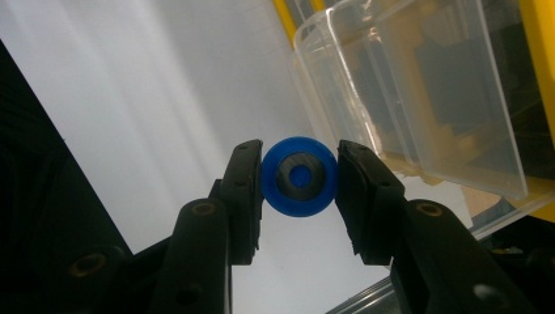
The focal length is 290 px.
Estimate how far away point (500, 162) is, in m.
0.144
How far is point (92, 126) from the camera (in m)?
0.356
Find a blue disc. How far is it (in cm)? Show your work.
Location: (299, 164)
Edge pixels: (299, 138), (299, 216)
Span in pixels = 216 − 138 = 78 px
True span ≈ 2.6 cm
Depth = focal length × true span / span in pixels = 290 × 2.6 / 78 = 9.7 cm
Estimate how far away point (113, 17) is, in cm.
34.7
